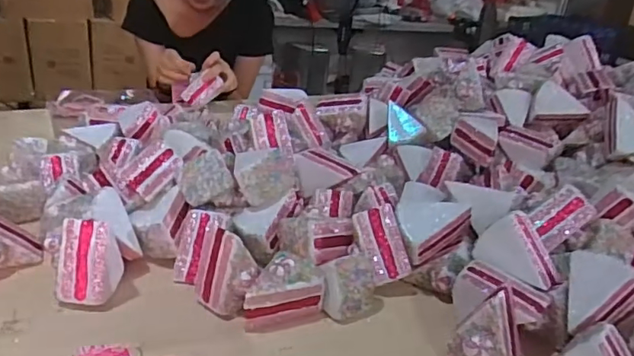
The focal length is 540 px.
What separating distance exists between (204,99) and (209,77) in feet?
0.17

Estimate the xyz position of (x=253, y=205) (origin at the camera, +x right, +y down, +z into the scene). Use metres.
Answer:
(-0.081, 0.036, 0.684)

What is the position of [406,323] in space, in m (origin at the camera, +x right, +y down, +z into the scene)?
(0.101, 0.165, 0.606)

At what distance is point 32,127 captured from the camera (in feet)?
3.43

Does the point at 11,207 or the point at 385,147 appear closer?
the point at 11,207

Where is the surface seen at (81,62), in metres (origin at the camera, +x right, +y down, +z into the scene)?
(-1.120, -0.548, 2.557)

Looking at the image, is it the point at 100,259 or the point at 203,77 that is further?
the point at 203,77

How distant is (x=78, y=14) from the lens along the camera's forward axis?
2513 millimetres

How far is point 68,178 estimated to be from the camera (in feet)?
2.35

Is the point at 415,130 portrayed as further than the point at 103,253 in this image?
Yes

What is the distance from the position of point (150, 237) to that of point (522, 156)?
597 millimetres

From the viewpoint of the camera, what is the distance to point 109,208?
0.60m

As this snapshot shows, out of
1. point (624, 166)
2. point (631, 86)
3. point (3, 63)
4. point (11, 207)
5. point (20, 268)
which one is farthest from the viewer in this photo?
point (3, 63)

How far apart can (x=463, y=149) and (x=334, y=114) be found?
0.807 feet

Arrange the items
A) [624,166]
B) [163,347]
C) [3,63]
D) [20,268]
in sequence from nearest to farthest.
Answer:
[163,347] < [20,268] < [624,166] < [3,63]

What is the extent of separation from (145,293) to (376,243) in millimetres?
272

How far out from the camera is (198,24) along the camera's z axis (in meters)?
1.52

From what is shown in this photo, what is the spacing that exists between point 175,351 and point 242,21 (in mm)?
1275

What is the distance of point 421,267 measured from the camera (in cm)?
66.6

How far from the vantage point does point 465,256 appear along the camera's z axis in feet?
2.09

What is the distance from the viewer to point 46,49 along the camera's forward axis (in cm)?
248.7

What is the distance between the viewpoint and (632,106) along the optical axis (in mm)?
968

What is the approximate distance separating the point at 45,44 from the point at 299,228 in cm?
233.3
